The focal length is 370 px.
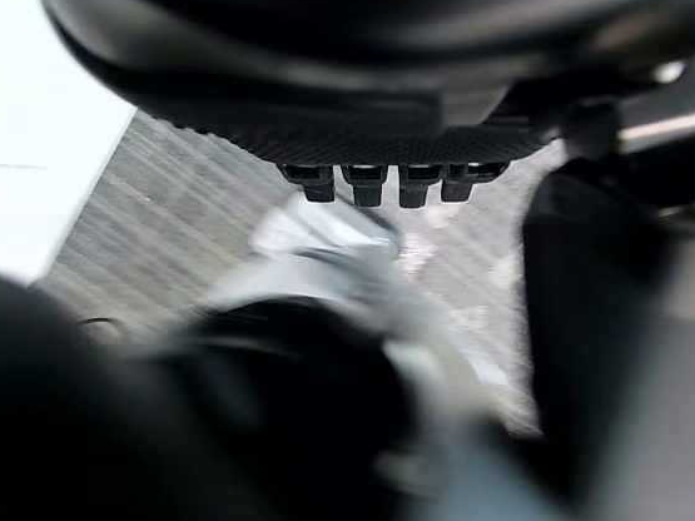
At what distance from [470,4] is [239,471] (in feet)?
0.235

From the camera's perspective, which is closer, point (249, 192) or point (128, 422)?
point (128, 422)

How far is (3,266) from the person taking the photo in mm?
570

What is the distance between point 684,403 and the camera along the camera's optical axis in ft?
0.137

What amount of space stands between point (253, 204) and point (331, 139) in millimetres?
599

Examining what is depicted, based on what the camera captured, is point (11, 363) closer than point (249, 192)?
Yes

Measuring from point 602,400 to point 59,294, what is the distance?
2.784 ft

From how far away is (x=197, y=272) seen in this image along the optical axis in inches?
26.57

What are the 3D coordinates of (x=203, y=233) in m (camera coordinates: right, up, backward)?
(-0.241, 0.045, -0.658)

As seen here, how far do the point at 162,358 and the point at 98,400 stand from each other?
0.58 inches

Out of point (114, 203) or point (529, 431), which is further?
point (114, 203)

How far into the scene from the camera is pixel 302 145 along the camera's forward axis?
7.1 cm

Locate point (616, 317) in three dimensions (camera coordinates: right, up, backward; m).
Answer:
(0.034, -0.007, -0.044)

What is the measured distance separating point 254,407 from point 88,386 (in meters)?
0.029

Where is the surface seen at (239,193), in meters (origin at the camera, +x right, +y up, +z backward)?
(-0.176, 0.111, -0.638)

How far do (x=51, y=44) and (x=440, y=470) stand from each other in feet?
1.846

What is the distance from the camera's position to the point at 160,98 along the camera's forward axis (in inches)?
2.32

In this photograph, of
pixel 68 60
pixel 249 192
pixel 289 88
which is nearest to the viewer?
pixel 289 88

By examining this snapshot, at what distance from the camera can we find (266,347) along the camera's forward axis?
0.253 feet

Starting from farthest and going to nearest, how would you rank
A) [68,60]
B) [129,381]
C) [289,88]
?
1. [68,60]
2. [129,381]
3. [289,88]

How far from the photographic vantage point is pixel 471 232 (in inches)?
24.37

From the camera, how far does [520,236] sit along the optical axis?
0.053 meters

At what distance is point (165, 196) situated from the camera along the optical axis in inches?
25.56
